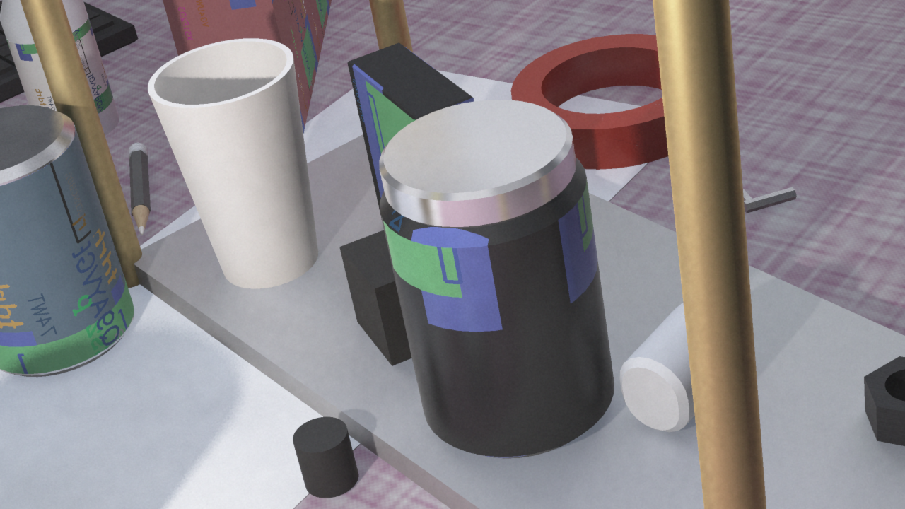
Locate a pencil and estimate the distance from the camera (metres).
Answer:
(139, 184), 0.880 metres

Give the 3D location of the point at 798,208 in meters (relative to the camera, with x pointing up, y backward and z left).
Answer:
(0.022, -0.773, -0.167)

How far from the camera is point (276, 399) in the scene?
71.1cm

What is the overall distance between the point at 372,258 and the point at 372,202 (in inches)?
4.96

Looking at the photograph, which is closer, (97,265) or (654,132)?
(97,265)

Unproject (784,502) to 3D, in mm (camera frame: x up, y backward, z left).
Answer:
(-91, -587, -122)

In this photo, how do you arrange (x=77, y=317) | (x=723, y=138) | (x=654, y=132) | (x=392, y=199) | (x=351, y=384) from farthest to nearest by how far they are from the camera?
1. (x=654, y=132)
2. (x=77, y=317)
3. (x=351, y=384)
4. (x=392, y=199)
5. (x=723, y=138)

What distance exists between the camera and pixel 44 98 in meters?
0.940

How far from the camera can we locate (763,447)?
0.614 metres

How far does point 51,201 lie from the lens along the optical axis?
0.712m

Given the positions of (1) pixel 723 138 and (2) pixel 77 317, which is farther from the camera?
(2) pixel 77 317

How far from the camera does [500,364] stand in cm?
59.9

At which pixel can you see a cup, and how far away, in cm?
[242,155], 71.9 cm

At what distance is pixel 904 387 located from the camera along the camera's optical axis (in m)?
0.617

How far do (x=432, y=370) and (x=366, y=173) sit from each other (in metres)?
0.246

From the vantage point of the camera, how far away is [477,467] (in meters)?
0.631

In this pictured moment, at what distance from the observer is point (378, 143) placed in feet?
2.477

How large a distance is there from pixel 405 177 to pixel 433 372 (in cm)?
8.2

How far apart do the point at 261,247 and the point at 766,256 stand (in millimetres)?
235
